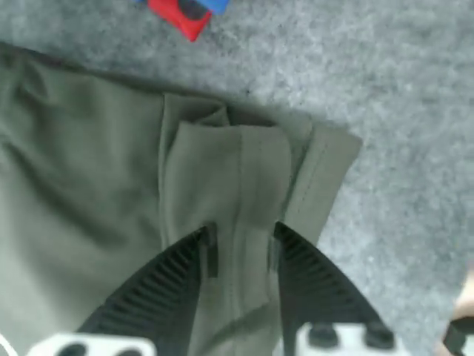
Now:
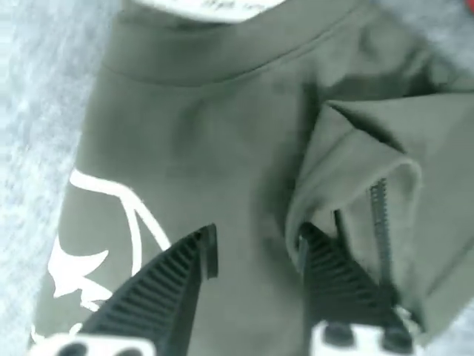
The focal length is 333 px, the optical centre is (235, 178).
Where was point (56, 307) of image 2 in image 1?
out of view
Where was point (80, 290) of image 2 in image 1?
out of view
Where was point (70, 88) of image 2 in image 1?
out of view
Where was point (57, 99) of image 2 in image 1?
out of view
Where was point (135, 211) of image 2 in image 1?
out of view
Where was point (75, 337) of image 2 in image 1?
on the gripper
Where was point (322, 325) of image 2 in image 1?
on the gripper
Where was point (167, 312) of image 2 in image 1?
on the gripper
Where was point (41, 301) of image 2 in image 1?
out of view
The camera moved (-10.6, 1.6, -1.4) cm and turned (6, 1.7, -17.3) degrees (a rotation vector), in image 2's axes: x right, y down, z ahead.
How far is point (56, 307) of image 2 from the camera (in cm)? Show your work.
Match in image 1: out of view, so can't triangulate
Depth ≈ 17.8 cm
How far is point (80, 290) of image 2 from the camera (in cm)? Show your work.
Match in image 1: out of view, so can't triangulate
Depth ≈ 17.4 cm
